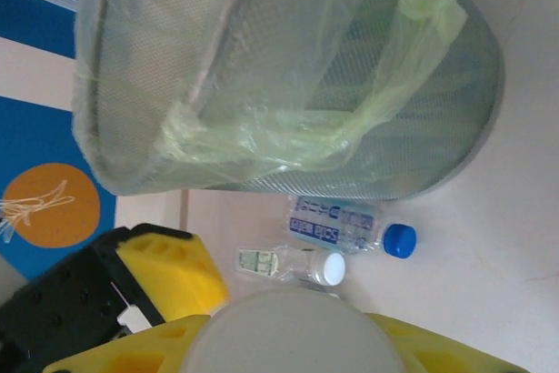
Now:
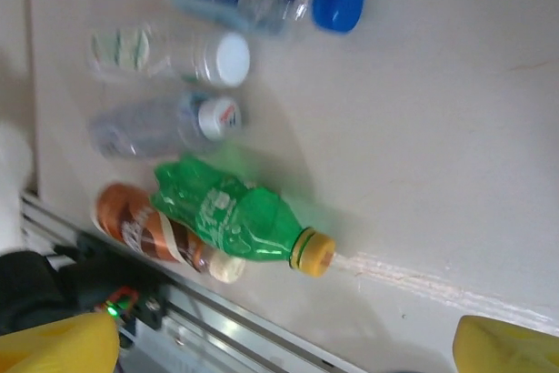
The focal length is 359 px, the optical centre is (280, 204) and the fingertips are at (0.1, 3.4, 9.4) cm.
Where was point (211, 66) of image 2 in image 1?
[320, 274]
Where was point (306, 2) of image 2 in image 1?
[379, 241]
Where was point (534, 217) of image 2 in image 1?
out of view
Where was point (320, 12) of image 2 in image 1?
[389, 248]
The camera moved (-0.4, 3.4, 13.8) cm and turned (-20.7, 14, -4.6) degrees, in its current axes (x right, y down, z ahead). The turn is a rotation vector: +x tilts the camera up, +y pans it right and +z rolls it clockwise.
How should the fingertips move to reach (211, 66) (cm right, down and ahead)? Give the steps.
In image 1: (320, 274)
Lens distortion: small
Without the rotation = (320, 274) rotated by (20.7, -14, 4.6) degrees = (231, 142)
Disparity in y = 142 − 66 = 76 px
Pixels from centre = 142 − 204 = -62 px
Depth = (focal length × move down − pixels from centre × move ahead) ÷ disparity = (359 × 3.4 − (-62) × 13.8) ÷ 76 = (1220.6 − (-855.6)) ÷ 76 = 2076.2 ÷ 76 = 27.3 cm
Right of the camera = (x − centre x) × depth ÷ focal length = (211 − 280) × 27.3 ÷ 359 = -5.2 cm
Down from the camera = (y − centre y) × depth ÷ focal length = (66 − 204) × 27.3 ÷ 359 = -10.5 cm
Offset = (right, down, depth) − fingertips = (-5.2, -10.5, 27.3) − (0.1, 3.4, 9.4) = (-5.3, -13.9, 17.9) cm
Between the fingers? no
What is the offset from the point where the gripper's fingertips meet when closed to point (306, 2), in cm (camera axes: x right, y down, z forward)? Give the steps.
In image 1: (379, 241)
Lens distortion: small
Without the rotation = (379, 241) rotated by (20.7, -14, 4.6) degrees = (291, 114)
Disparity in y = 114 − 2 = 112 px
Pixels from centre = 114 − 204 = -90 px
Depth = (focal length × move down − pixels from centre × move ahead) ÷ disparity = (359 × 3.4 − (-90) × 13.8) ÷ 112 = (1220.6 − (-1242)) ÷ 112 = 2462.6 ÷ 112 = 22.0 cm
Right of the camera = (x − centre x) × depth ÷ focal length = (306 − 280) × 22.0 ÷ 359 = 1.6 cm
Down from the camera = (y − centre y) × depth ÷ focal length = (2 − 204) × 22.0 ÷ 359 = -12.4 cm
Offset = (right, down, depth) − fingertips = (1.6, -12.4, 22.0) − (0.1, 3.4, 9.4) = (1.5, -15.8, 12.6) cm
Between the fingers? no
